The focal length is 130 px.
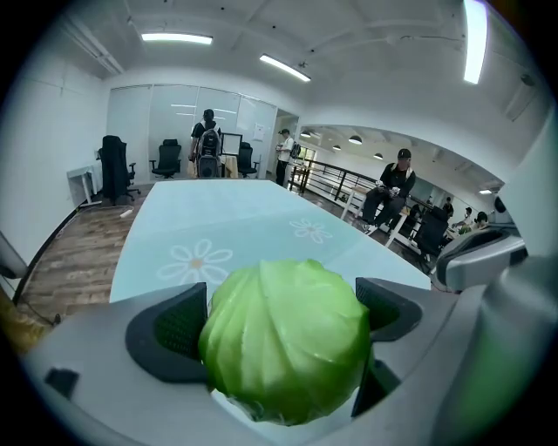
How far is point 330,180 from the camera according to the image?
3692mm

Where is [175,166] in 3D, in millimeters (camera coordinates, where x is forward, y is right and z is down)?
(2302, -2285, -1169)

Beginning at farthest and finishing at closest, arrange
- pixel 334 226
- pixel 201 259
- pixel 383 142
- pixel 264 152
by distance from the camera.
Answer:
1. pixel 264 152
2. pixel 383 142
3. pixel 334 226
4. pixel 201 259

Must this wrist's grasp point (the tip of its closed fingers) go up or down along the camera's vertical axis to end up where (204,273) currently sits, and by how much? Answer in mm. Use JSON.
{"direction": "down", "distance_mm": 57}

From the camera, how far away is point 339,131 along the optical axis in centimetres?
340.7

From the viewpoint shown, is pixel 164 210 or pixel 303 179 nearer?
pixel 164 210

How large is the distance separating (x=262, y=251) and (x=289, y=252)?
7.3 cm

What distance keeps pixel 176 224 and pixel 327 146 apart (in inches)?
192.82

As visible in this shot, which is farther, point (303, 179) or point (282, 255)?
point (303, 179)

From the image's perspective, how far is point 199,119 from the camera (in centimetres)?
239.5

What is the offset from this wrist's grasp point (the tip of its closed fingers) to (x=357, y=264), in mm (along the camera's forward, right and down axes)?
(243, 225, 80)

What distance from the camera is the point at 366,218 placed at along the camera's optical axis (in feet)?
5.786

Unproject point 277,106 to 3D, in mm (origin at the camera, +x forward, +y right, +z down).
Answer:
(3296, -90, -3499)

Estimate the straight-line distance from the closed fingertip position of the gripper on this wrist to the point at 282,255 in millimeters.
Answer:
228

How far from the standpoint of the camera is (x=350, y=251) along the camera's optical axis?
0.404m

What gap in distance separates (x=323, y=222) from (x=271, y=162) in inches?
171.54

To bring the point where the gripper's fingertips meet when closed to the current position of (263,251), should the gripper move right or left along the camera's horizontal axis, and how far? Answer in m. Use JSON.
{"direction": "left", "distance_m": 0.052}

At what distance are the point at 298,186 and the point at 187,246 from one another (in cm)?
420.2

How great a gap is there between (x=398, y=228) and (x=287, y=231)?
6.866 ft

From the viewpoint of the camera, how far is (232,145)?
8.083 ft

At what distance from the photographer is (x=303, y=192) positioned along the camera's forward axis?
3948 mm

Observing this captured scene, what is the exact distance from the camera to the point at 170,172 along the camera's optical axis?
216.3cm

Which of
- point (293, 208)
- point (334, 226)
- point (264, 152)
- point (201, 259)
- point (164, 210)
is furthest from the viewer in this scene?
point (264, 152)

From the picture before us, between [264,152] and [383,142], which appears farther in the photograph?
[264,152]

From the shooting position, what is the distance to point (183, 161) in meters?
2.647

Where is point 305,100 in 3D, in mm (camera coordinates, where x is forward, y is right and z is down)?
(3635, 878, -4225)

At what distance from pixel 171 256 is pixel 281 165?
3.745 meters
